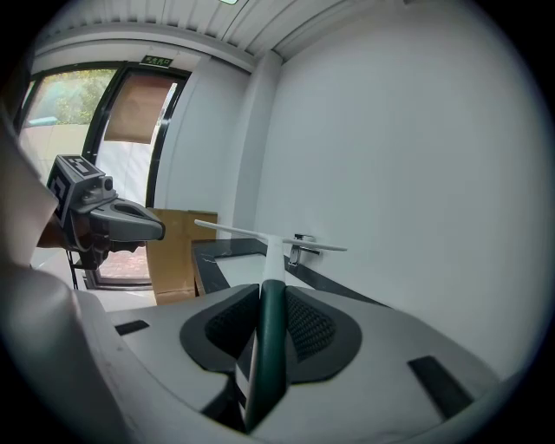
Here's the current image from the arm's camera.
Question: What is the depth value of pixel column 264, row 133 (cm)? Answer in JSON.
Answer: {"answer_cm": 94.1}

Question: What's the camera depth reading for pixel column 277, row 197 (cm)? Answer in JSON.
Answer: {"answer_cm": 85.0}

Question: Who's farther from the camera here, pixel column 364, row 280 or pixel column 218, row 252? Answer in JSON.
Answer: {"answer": "pixel column 218, row 252"}

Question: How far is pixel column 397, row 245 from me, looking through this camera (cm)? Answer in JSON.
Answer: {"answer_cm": 35.7}

